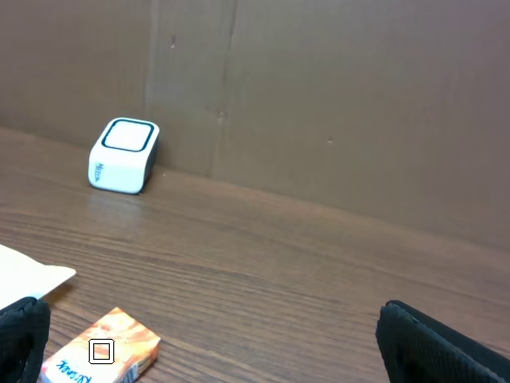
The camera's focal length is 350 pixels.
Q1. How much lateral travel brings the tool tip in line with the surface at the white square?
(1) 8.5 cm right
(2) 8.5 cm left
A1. 2

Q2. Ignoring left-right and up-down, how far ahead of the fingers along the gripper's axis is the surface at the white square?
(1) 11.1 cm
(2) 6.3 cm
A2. 1

